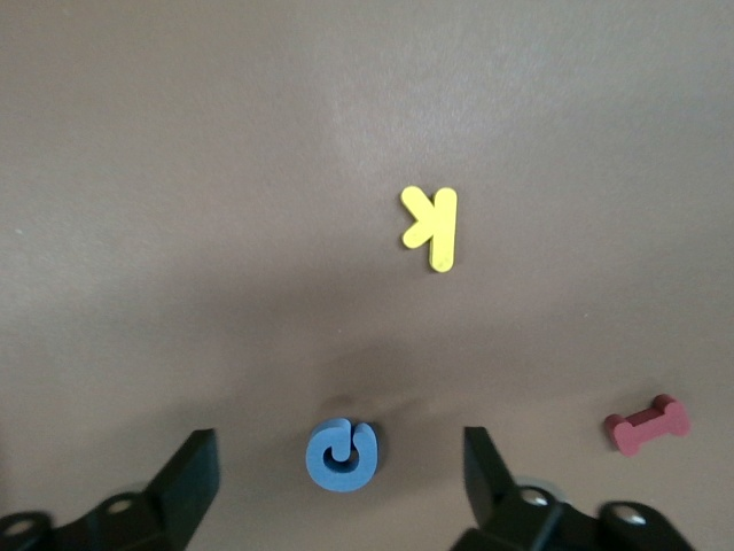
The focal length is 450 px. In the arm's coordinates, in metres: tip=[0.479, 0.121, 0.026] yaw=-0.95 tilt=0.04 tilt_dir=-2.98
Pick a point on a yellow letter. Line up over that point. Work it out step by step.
Yellow letter: at (432, 225)
Where the gripper would land: (345, 400)
Error right in the picture ~ 0.037 m
Error up in the picture ~ 0.077 m
Picture right, in the arm's axes = (cos(yaw), sin(yaw)) = (cos(-0.95), sin(-0.95)) = (0.582, -0.813)
Picture up, in the arm's axes = (-sin(yaw), cos(yaw)) = (0.813, 0.582)
Move = error right * picture right + error up * picture up = 0.037 * (0.582, -0.813) + 0.077 * (0.813, 0.582) = (0.084, 0.015) m
Target = tip + move = (0.479, 0.121) + (0.084, 0.015) = (0.563, 0.136) m
Length of the move = sqrt(0.084**2 + 0.015**2) = 0.085 m
Lined up before moving (within 0.02 m)? 0.085 >= 0.02, so no
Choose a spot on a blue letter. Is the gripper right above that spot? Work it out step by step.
Blue letter: at (341, 460)
Where the gripper would land: (345, 400)
Error right in the picture ~ -0.002 m
Error up in the picture ~ -0.029 m
Picture right, in the arm's axes = (cos(yaw), sin(yaw)) = (cos(-0.95), sin(-0.95)) = (0.582, -0.813)
Picture up, in the arm's axes = (-sin(yaw), cos(yaw)) = (0.813, 0.582)
Move = error right * picture right + error up * picture up = -0.002 * (0.582, -0.813) + (-0.029) * (0.813, 0.582) = (-0.025, -0.015) m
Target = tip + move = (0.479, 0.121) + (-0.025, -0.015) = (0.454, 0.106) m
Length of the move = sqrt((-0.025)**2 + (-0.015)**2) = 0.029 m
Lined up (within 0.02 m)? 0.029 >= 0.02, so no
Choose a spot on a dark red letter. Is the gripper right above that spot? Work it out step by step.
Dark red letter: at (648, 424)
Where the gripper would land: (345, 400)
Error right in the picture ~ 0.134 m
Error up in the picture ~ -0.011 m
Picture right, in the arm's axes = (cos(yaw), sin(yaw)) = (cos(-0.95), sin(-0.95)) = (0.582, -0.813)
Picture up, in the arm's axes = (-sin(yaw), cos(yaw)) = (0.813, 0.582)
Move = error right * picture right + error up * picture up = 0.134 * (0.582, -0.813) + (-0.011) * (0.813, 0.582) = (0.069, -0.115) m
Target = tip + move = (0.479, 0.121) + (0.069, -0.115) = (0.548, 0.006) m
Length of the move = sqrt(0.069**2 + (-0.115)**2) = 0.134 m
Lined up (within 0.02 m)? 0.134 >= 0.02, so no
